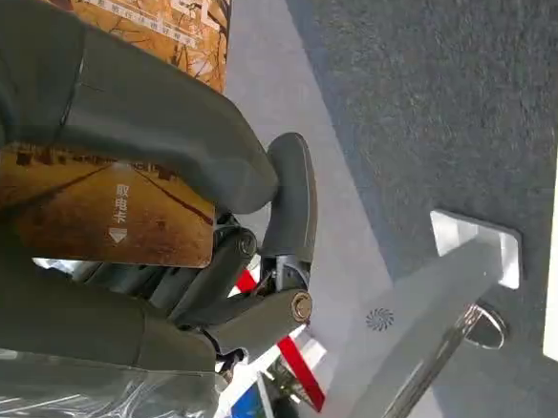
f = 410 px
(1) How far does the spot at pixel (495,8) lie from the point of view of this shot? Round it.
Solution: 104 centimeters
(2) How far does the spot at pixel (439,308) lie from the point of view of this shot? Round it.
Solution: 139 centimeters
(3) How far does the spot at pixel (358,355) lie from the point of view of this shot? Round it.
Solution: 130 centimeters
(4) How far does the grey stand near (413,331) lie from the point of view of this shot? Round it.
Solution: 132 centimeters
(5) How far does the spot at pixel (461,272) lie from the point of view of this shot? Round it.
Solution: 143 centimeters
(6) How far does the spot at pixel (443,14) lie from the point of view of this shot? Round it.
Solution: 115 centimeters
